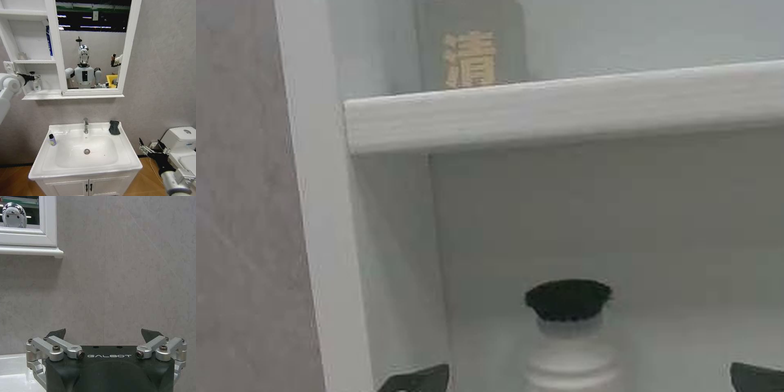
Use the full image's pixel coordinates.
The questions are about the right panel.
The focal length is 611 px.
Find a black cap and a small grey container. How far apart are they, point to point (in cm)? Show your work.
Black cap: at (568, 301), depth ≈ 25.0 cm
Small grey container: at (475, 33), depth ≈ 22.6 cm
Gap in the image plane ≈ 10.8 cm
Depth gap = 25.0 - 22.6 = 2.4 cm
Total distance = √(gap in the image plane² + depth gap²) = √(10.8² + 2.4²) = 11.1 cm
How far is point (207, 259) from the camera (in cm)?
31.0
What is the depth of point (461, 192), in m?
0.29
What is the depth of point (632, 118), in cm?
19.1
